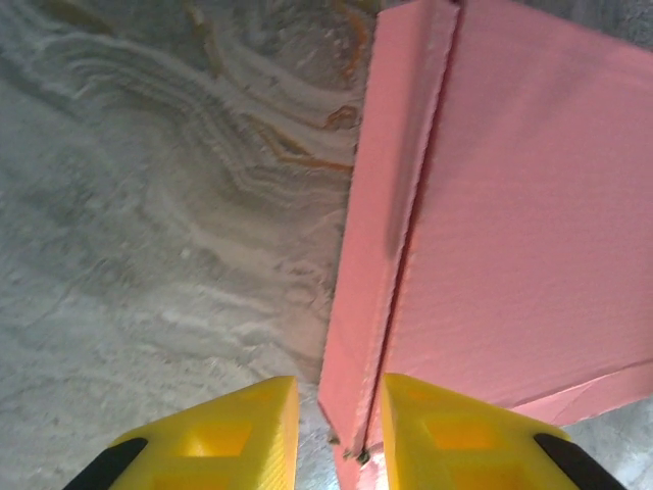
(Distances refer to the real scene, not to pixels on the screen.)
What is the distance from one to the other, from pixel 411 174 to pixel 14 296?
9.8 centimetres

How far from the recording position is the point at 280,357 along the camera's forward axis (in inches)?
5.33

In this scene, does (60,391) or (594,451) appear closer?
(60,391)

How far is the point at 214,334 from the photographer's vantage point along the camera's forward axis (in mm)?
121

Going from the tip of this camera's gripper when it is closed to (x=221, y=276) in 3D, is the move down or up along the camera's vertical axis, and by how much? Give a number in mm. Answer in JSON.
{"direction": "up", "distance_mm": 26}

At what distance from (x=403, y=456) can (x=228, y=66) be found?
89 mm

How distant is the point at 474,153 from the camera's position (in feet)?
0.330

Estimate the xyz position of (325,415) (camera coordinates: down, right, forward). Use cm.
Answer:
(6.2, -0.2, 14.5)

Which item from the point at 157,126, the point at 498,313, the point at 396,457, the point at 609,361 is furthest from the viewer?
the point at 609,361

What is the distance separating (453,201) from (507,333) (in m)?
0.061

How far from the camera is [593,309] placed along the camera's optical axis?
16.0cm

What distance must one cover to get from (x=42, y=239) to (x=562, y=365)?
0.616 ft

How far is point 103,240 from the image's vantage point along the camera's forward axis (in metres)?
0.097

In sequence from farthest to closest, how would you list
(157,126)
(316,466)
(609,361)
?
(609,361), (316,466), (157,126)

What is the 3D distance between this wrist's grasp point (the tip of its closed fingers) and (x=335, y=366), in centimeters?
4.1

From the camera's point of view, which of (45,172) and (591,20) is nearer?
(45,172)

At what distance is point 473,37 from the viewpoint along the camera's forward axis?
0.284 ft

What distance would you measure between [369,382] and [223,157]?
0.245 feet

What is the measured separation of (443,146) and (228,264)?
0.066 meters

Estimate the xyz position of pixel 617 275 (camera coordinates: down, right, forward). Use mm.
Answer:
(12, 114, 158)

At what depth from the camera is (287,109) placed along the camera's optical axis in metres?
0.104

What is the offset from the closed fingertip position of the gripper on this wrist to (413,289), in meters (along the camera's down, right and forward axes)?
(-0.023, 0.021, 0.017)

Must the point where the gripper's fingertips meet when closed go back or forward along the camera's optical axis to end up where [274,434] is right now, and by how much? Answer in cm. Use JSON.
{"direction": "back", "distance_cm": 2.9}

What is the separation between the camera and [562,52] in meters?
0.099

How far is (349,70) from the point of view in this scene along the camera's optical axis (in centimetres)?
10.8

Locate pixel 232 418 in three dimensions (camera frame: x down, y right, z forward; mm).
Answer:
(30, -18, 70)
